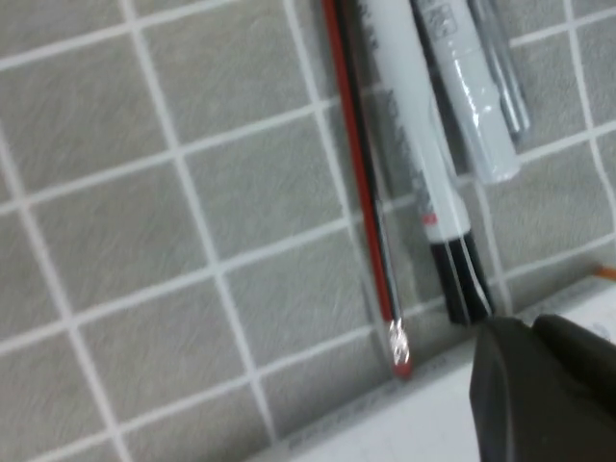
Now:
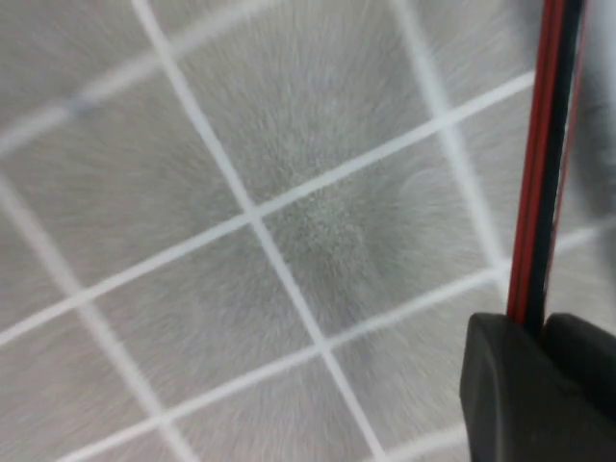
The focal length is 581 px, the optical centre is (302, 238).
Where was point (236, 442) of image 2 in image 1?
[90, 238]
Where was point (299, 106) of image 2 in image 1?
out of view
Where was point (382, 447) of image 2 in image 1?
[216, 256]
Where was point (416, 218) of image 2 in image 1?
[258, 58]
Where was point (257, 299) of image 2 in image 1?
[125, 107]
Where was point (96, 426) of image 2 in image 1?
out of view
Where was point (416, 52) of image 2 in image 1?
out of view
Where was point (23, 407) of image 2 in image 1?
out of view
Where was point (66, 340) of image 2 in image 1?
out of view
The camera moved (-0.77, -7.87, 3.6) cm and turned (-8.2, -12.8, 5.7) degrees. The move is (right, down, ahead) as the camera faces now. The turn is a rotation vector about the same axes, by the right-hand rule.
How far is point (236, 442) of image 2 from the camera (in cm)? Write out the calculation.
In image 1: (90, 238)
Lens distortion: small
Without the rotation = (90, 238) rotated by (8.2, 12.8, -5.7) degrees = (224, 170)
Shift in y = 170 - 442 = -272 px
Pixels from centre = 170 - 238 = -68 px
Depth = (focal length * move down - pixels from centre * move ahead) / shift = (581 * (-7.87) - (-68) * 3.6) / (-272) = (-4572.47 - (-244.8)) / (-272) = -4327.67 / (-272) = 15.9 cm
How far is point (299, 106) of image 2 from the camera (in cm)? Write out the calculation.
In image 1: out of view, so can't triangulate
Depth by eye ~ 12.9 cm
